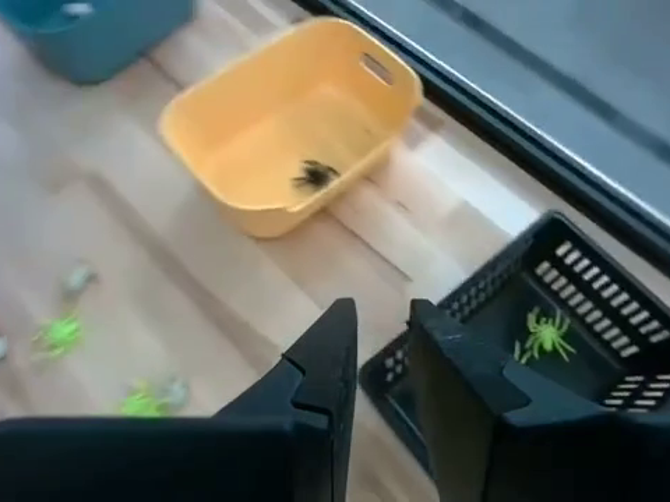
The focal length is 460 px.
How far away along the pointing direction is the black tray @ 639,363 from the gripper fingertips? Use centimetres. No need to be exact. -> Around 13 cm to go.
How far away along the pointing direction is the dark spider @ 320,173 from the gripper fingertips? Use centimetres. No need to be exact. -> Around 23 cm to go.
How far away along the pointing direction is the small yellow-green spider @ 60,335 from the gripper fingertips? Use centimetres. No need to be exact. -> Around 14 cm to go.
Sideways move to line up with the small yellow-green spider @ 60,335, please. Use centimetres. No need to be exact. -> 19 cm to the left.
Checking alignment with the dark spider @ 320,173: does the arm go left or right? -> The answer is left.
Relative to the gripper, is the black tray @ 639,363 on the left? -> Nope
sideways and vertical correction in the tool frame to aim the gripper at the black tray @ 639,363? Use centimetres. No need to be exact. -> Shift 16 cm to the right and 10 cm down.
